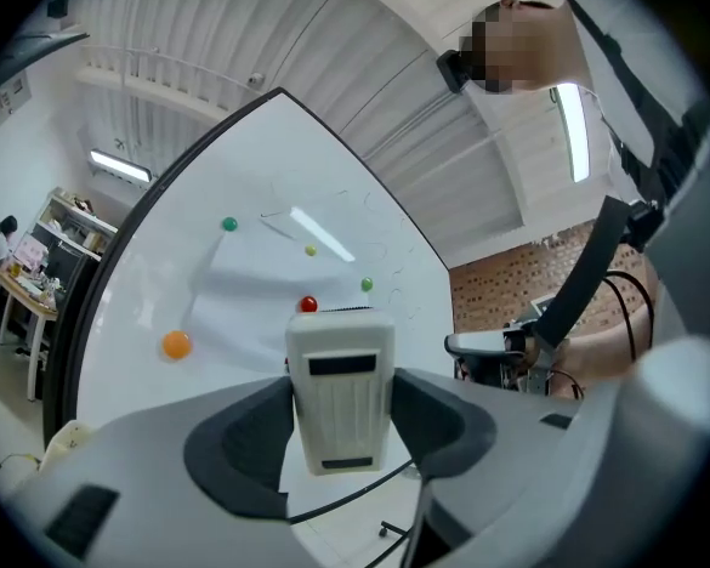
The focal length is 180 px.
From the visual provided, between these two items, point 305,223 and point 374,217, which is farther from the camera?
point 374,217

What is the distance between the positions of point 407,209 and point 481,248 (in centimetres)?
114.1

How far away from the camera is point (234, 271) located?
21.3cm

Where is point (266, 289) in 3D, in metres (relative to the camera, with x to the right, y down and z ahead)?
(-0.128, 0.008, 0.247)

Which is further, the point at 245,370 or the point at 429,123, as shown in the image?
the point at 429,123

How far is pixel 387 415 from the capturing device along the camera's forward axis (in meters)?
0.085

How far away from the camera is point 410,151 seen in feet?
5.066

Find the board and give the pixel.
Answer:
(155, 266)

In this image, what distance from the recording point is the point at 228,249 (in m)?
0.216

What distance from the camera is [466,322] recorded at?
6.885 feet

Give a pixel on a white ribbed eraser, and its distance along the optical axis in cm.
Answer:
(341, 388), 7.9 cm

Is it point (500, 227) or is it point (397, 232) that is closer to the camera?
point (397, 232)

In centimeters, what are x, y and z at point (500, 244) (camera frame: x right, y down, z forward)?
(189.0, -50.0, 201.4)

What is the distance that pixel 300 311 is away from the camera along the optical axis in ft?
0.942

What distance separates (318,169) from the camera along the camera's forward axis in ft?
1.305

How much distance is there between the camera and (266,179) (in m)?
0.284

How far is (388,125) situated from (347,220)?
160.8cm

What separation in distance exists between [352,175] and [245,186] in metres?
0.350

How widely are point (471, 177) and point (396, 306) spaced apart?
2.039 m
